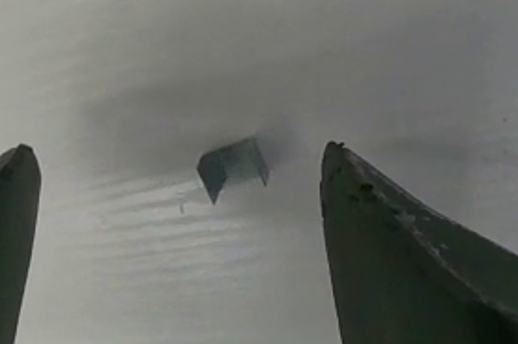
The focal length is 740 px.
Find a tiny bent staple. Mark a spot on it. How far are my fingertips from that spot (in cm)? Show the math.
Where the fingertips would meet: pixel (178, 163), depth ~ 14.9 cm
Tiny bent staple: pixel (234, 165), depth ~ 16.3 cm
Ahead = object depth - fingertip depth = 16.3 - 14.9 = 1.4 cm
Right of the fingertips ~ 1.2 cm
Down from the fingertips ~ 0.2 cm
Distance = sqrt(ahead**2 + right**2 + down**2) = sqrt(1.4**2 + 1.2**2 + 0.2**2) = 1.9 cm
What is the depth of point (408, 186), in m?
0.157
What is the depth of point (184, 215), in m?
0.169
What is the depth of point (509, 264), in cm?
8.9
